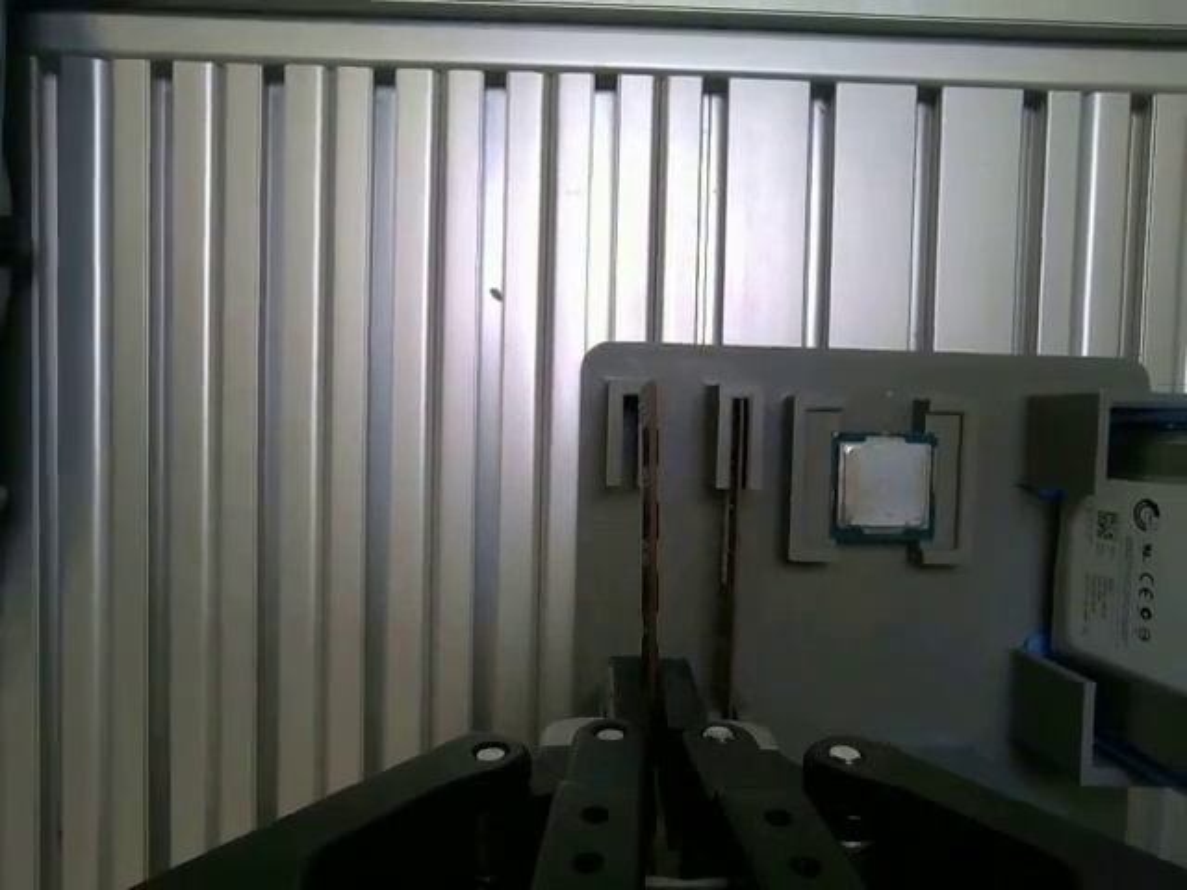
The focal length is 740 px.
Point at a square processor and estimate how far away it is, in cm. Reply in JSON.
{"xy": [883, 501], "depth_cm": 25.0}
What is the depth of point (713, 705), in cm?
25.8
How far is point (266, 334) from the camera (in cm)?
26.4
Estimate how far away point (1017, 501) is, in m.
0.263
